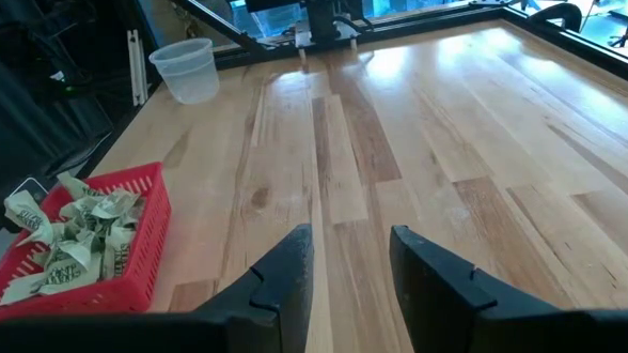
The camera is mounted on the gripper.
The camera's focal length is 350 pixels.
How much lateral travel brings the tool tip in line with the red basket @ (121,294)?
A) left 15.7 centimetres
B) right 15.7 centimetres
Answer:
A
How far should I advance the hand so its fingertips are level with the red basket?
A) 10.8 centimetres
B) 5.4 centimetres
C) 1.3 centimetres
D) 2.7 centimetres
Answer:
A
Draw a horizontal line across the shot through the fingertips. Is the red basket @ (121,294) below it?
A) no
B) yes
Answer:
B
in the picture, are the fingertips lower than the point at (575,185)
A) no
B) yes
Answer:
B
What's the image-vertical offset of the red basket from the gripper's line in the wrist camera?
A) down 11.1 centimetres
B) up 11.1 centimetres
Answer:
A
